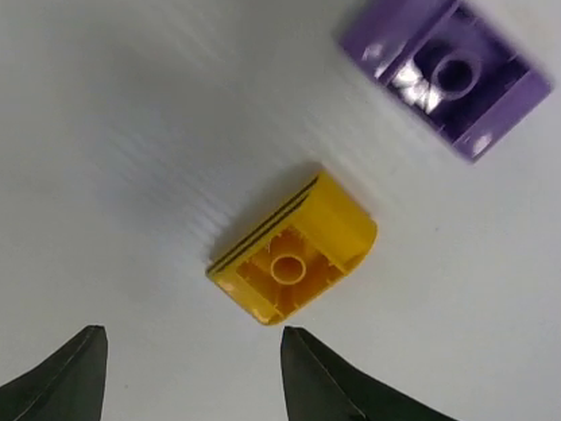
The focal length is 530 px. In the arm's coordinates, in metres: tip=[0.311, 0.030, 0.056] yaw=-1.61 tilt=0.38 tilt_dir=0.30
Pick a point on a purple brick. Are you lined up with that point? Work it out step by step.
Purple brick: pixel (418, 39)
Going straight down, the gripper lands at: (218, 225)
Offset right in the image ≈ 0.059 m
Offset up in the image ≈ 0.073 m
Image right, in the arm's axes = (cos(yaw), sin(yaw)) = (cos(-1.61), sin(-1.61)) = (-0.039, -0.999)
Image up, in the arm's axes = (-sin(yaw), cos(yaw)) = (0.999, -0.039)
Move = offset right × image right + offset up × image up = 0.059 × (-0.039, -0.999) + 0.073 × (0.999, -0.039) = (0.071, -0.062) m
Target = tip + move = (0.311, 0.030) + (0.071, -0.062) = (0.382, -0.032) m
Length of the move = √(0.071² + (-0.062)²) = 0.094 m
Lined up (within 0.02 m)? 0.094 ≥ 0.02, so no
